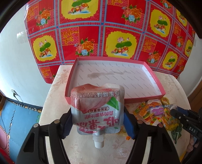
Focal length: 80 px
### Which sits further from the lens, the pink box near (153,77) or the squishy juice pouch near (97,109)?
The pink box

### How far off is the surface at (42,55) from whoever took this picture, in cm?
Roughly 24 cm

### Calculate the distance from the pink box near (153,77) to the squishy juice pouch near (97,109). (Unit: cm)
Roughly 25 cm

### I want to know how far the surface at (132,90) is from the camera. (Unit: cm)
Roughly 21 cm

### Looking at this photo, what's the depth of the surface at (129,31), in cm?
Roughly 19 cm

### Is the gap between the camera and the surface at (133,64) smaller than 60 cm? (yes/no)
Yes

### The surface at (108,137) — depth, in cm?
Roughly 12 cm

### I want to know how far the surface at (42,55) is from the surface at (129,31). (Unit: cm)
Roughly 34 cm

